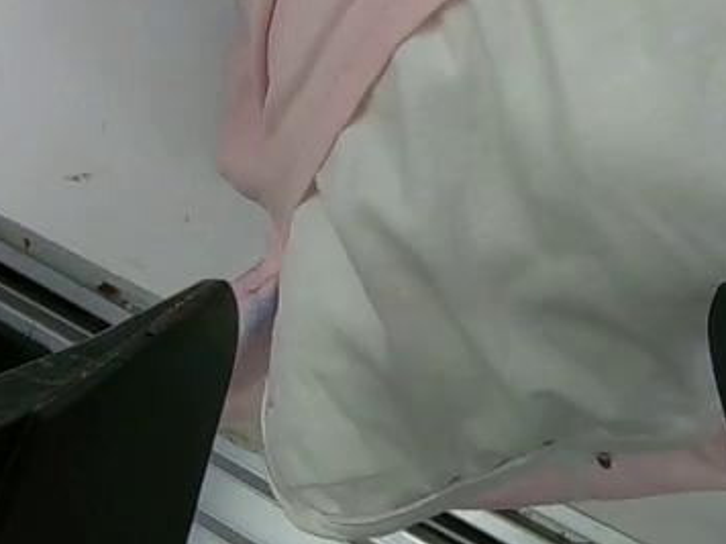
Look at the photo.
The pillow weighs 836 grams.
<question>What is the current distance between the fingertips and the pillow at [682, 70] (centimeters)?</question>
<answer>5.8 cm</answer>
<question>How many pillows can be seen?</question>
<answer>One pillow.</answer>
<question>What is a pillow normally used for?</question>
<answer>It is used to support the head while resting or sleeping.</answer>
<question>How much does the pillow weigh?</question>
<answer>The pillow weighs 836 grams.</answer>
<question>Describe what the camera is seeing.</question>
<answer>A large, wrinkled whitish pillow fills much of the view, with pink fabric around part of it. Dark gripper fingers show at the left and right edges. Behind them are a pale, marked surface and some metal rails or tracks.</answer>
